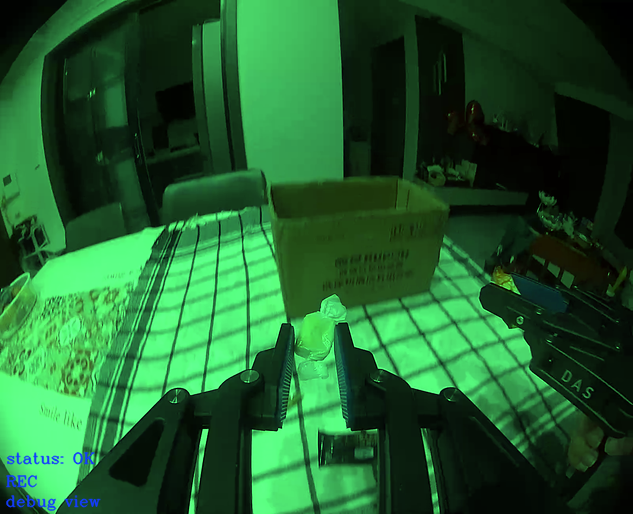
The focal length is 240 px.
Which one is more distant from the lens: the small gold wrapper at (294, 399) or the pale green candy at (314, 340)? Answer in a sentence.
Comparing the pale green candy at (314, 340) and the small gold wrapper at (294, 399), the more distant object is the small gold wrapper.

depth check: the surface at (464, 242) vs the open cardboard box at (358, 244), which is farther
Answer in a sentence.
Between the surface at (464, 242) and the open cardboard box at (358, 244), the object deeper in the scene is the surface at (464, 242).

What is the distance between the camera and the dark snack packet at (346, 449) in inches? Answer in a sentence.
The dark snack packet at (346, 449) sits 7.2 inches from the camera.

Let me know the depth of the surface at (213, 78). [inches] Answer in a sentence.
The range from the camera to the surface at (213, 78) is 41.3 inches.

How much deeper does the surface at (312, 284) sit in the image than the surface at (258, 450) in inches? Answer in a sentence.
Along the optical axis, the surface at (312, 284) is offset behind the surface at (258, 450) by 4.6 inches.

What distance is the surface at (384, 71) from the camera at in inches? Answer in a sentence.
Measured from the camera, the surface at (384, 71) is 89.0 inches away.

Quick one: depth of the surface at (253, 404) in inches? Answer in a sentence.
The surface at (253, 404) appears at a camera distance of 2.6 inches.

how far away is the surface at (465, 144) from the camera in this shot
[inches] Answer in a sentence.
The estimated depth of the surface at (465, 144) from the camera is 81.8 inches.

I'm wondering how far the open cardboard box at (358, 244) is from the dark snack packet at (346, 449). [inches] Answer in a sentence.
The dark snack packet at (346, 449) and the open cardboard box at (358, 244) are 8.8 inches apart.

